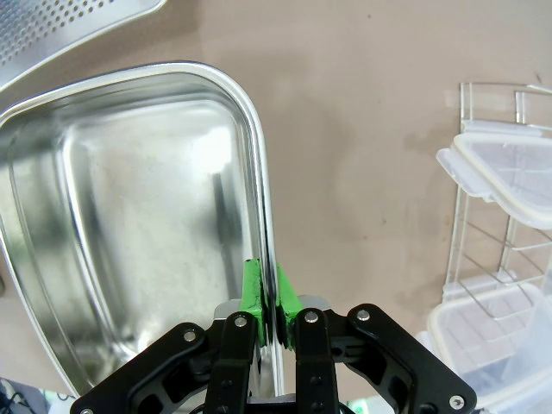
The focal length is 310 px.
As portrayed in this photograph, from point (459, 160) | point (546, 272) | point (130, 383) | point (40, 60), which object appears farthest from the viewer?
point (546, 272)

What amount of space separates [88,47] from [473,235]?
1.577 feet

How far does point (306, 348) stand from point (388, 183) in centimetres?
24.5

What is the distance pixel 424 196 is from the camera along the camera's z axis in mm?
306

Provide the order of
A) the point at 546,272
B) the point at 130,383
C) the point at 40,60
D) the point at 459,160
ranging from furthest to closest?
the point at 546,272 > the point at 40,60 > the point at 459,160 > the point at 130,383

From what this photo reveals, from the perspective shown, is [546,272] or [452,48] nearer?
[452,48]

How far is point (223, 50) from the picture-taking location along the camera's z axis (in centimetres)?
26.1

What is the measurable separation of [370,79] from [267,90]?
98mm

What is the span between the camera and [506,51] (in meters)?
0.258

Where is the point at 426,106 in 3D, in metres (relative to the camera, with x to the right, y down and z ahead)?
(0.148, -0.107, 0.279)

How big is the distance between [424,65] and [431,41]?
0.029 metres

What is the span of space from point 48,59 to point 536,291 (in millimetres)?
673

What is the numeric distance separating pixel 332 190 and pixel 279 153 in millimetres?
63

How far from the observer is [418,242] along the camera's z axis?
12.63 inches

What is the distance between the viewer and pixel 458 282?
33.8cm

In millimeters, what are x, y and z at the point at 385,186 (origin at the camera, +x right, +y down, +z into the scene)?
(106, -26, 302)

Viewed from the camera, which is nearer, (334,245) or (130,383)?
(130,383)

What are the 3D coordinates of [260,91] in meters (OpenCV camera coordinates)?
(-0.018, -0.111, 0.274)

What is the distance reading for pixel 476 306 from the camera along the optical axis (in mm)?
328

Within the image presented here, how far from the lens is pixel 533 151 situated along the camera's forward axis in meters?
0.293

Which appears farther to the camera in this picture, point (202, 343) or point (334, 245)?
point (334, 245)

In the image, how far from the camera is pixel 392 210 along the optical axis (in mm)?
309

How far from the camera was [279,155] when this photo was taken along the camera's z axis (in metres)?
0.291
